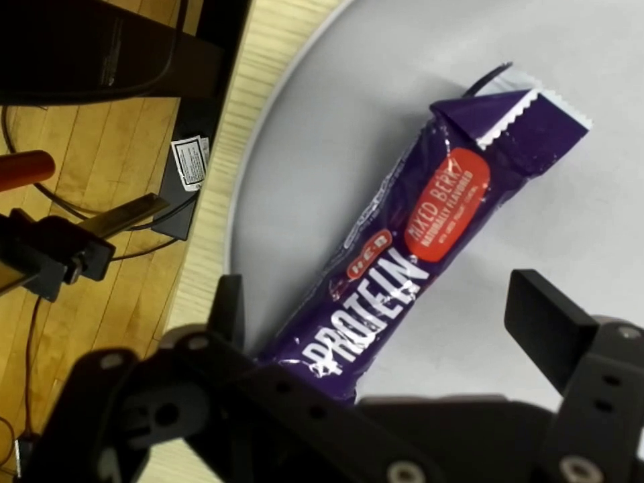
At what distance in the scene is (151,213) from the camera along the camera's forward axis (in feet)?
1.11

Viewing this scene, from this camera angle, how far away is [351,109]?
0.19 m

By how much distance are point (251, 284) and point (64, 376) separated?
1.09m

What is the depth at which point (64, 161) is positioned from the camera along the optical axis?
0.94 meters

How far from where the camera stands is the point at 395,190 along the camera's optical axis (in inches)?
6.92

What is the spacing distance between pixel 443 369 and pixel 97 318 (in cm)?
101.0

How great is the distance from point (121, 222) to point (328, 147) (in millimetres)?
168

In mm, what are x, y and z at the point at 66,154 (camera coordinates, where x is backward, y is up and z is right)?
(-937, 172, -506)

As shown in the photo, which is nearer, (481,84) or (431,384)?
(481,84)

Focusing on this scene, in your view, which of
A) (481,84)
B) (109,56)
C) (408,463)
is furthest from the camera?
(109,56)

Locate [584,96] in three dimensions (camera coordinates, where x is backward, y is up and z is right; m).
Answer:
(-0.181, 0.051, 0.092)

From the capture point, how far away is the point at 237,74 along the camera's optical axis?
7.60 inches

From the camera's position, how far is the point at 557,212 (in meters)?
0.19

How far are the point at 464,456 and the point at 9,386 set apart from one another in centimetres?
131.1

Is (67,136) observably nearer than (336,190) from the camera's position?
No

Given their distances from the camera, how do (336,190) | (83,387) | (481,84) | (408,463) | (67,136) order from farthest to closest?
(67,136) → (336,190) → (481,84) → (83,387) → (408,463)

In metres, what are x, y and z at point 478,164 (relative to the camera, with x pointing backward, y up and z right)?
(-0.161, 0.025, 0.049)

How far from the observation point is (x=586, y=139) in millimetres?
185

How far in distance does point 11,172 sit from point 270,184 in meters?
0.18

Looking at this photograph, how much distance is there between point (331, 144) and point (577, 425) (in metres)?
0.13

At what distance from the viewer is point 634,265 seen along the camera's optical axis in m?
0.20

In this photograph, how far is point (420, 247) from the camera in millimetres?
171

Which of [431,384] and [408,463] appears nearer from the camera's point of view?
[408,463]
